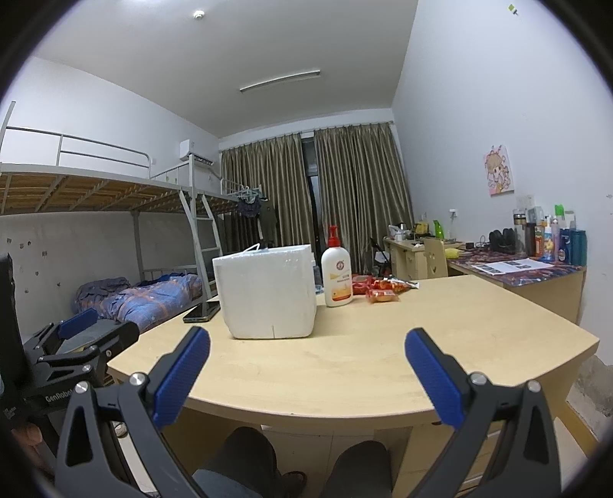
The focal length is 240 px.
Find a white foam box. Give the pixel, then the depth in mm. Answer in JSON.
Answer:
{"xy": [267, 292], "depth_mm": 390}

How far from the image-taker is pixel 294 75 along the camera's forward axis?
2301 mm

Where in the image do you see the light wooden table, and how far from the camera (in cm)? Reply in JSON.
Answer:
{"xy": [364, 363], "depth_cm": 29.0}

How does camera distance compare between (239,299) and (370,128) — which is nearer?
(239,299)

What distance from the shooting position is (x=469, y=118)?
1.141 metres

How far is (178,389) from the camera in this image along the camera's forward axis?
0.237ft

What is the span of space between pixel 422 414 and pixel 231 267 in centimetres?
35.3

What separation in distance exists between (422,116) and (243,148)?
3027mm

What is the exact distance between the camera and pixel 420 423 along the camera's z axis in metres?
0.180

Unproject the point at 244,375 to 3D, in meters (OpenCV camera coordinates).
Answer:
(-0.084, 0.152, 0.283)

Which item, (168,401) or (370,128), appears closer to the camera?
(168,401)

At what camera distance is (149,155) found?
2.282m

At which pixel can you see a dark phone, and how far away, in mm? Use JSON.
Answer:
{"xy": [201, 311], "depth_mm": 562}

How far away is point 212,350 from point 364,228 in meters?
3.412

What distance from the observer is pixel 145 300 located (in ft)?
3.969

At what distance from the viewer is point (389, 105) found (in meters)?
3.141

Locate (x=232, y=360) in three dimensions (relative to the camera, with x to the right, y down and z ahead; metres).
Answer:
(-0.113, 0.151, 0.326)

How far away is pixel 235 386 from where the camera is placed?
25.7 cm

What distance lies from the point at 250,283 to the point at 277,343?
112 millimetres

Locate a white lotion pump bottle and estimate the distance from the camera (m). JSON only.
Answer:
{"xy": [337, 274], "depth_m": 0.540}
